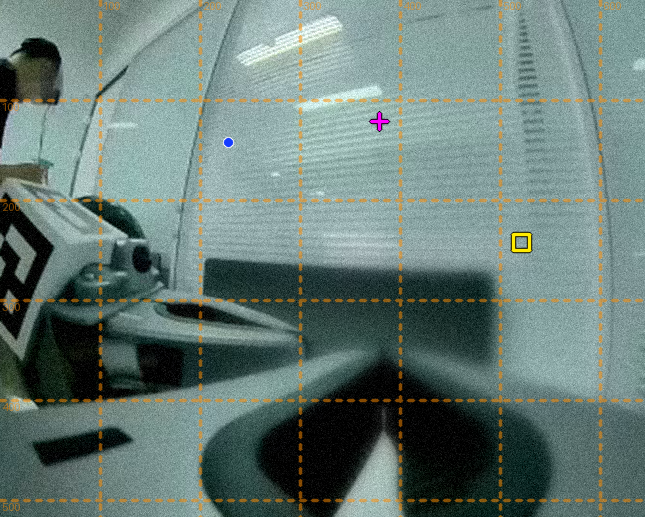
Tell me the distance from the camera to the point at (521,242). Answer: 48.7 centimeters
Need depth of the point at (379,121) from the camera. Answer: 64.4 centimeters
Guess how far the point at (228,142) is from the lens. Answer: 93.2 centimeters
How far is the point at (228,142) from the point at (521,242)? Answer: 91.8 centimeters
